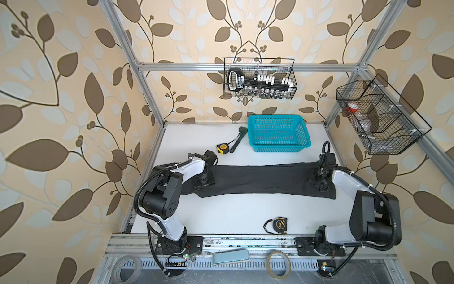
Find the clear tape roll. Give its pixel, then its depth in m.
(116, 268), 0.679 m
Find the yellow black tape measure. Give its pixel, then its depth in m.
(222, 148), 1.058 m
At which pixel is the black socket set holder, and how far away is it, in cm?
(255, 85), 87.2 cm
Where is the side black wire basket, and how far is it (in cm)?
(384, 122), 75.0 cm
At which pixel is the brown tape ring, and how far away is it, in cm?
(288, 261), 68.2 cm
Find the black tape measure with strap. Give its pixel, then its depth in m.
(280, 224), 0.785 m
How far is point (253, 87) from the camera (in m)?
0.887
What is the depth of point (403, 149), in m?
0.669
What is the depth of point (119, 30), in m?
0.789
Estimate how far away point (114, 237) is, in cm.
78.9
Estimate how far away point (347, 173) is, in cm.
60.0
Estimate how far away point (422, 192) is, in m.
0.628
